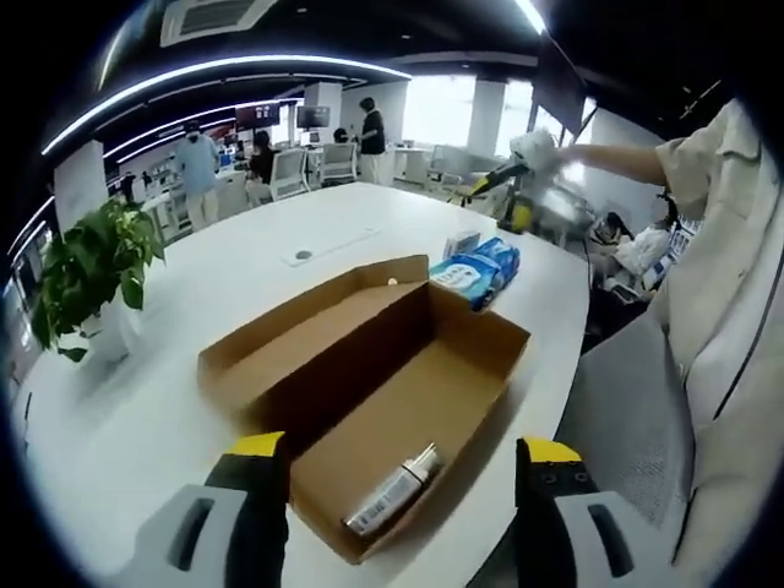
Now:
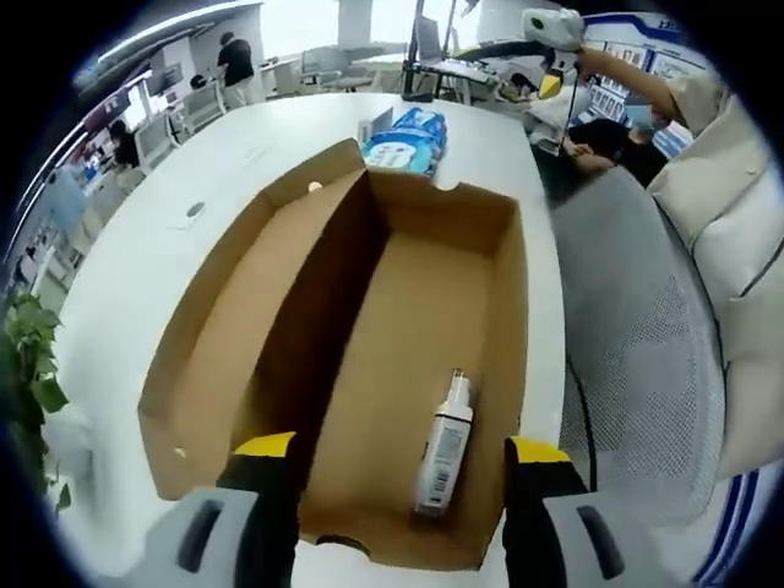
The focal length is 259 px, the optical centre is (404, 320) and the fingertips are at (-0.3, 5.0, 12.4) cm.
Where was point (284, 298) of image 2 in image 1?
[328, 347]
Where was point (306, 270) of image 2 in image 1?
[353, 336]
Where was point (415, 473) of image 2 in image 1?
[363, 496]
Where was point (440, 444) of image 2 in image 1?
[394, 485]
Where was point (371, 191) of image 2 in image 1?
[429, 301]
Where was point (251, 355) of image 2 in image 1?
[281, 374]
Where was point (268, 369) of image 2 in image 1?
[291, 392]
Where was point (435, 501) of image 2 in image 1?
[363, 522]
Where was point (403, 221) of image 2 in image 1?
[445, 332]
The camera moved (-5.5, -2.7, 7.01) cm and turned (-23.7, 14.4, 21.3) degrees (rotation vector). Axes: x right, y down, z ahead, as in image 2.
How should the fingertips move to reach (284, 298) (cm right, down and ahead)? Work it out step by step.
In image 1: (328, 347)
Lens distortion: too large to triangulate
Estimated depth ~ 15.0 cm
Right of the camera ~ -7.5 cm
Down from the camera ~ -1.4 cm
Offset = (right, down, depth) - fingertips = (-7.5, -1.4, 15.0) - (-0.3, 5.0, 12.4) = (-7.2, -6.4, 2.6) cm
Between the fingers? no
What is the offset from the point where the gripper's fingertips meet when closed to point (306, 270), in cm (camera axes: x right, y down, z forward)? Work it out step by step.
In image 1: (353, 336)
Lens distortion: too large to triangulate
Estimated depth ~ 16.8 cm
Right of the camera ~ -6.8 cm
Down from the camera ~ -3.5 cm
Offset = (right, down, depth) - fingertips = (-6.8, -3.5, 16.8) - (-0.3, 5.0, 12.4) = (-6.5, -8.5, 4.4) cm
Between the fingers? no
